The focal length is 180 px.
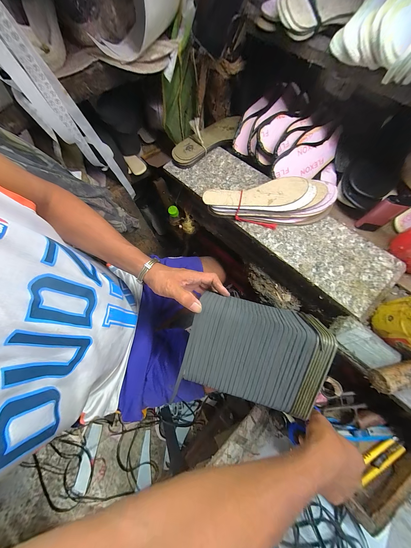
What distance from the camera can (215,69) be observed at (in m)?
0.419

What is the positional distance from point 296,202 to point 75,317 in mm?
456

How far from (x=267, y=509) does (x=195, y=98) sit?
76.2cm

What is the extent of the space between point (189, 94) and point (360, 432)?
0.882m

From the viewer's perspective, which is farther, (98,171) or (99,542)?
(98,171)

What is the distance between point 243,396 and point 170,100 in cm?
70.4

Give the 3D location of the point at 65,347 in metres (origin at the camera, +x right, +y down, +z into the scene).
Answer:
(-0.201, 0.106, 0.264)

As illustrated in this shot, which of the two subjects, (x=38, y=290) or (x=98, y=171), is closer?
(x=38, y=290)

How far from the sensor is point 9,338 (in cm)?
20.6

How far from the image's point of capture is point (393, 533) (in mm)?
368

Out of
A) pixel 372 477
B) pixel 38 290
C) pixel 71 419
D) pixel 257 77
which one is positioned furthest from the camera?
pixel 257 77

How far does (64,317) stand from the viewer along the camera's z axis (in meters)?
0.259

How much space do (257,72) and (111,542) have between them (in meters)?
0.817

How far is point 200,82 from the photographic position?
1.426 ft

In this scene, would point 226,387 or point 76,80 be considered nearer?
point 226,387

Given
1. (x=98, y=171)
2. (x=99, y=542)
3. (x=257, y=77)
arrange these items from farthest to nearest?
(x=98, y=171), (x=257, y=77), (x=99, y=542)

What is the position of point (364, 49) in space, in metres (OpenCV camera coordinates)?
(0.236, -0.334, 0.273)

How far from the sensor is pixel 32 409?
0.223m

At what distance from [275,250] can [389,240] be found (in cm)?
25.0

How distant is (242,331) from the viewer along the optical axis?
30.3 centimetres

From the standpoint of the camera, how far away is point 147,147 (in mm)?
694

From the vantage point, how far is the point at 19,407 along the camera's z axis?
0.689 feet

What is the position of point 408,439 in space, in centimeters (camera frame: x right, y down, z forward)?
(41.0, 33.5, 37.2)
